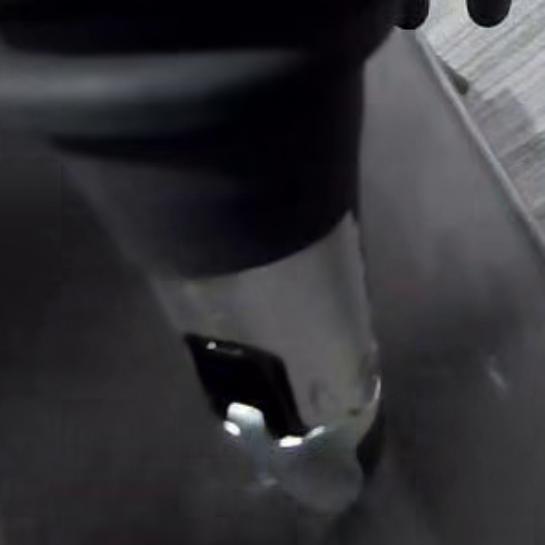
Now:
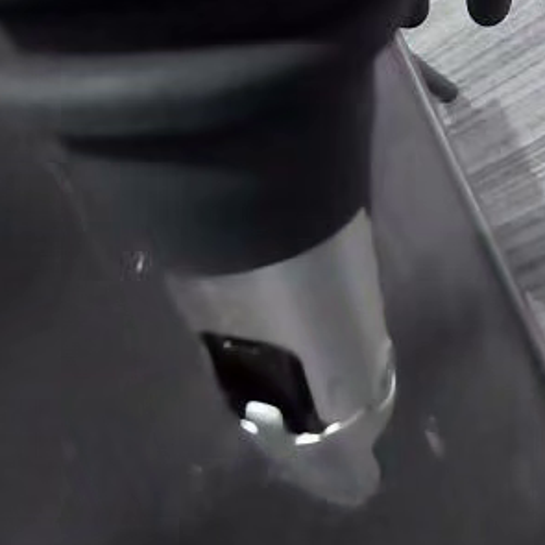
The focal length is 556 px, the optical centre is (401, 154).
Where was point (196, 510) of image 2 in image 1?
hidden
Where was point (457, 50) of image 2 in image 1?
[463, 45]
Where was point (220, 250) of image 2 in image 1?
on the gripper
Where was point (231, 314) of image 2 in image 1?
on the gripper
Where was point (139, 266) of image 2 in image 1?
hidden
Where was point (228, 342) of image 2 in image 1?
on the gripper
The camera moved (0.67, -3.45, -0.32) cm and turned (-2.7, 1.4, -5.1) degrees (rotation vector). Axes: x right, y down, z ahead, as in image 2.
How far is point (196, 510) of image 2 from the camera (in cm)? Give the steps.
Same point in image 1: hidden, so can't triangulate
Depth by eye ≈ 13.3 cm
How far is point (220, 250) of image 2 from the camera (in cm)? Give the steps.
Same point in image 1: it moves with the camera, so can't triangulate
Depth by eye ≈ 6.5 cm
